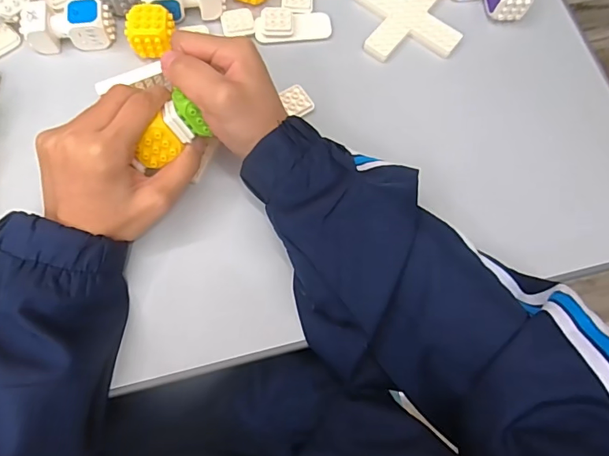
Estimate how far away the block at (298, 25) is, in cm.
40.2
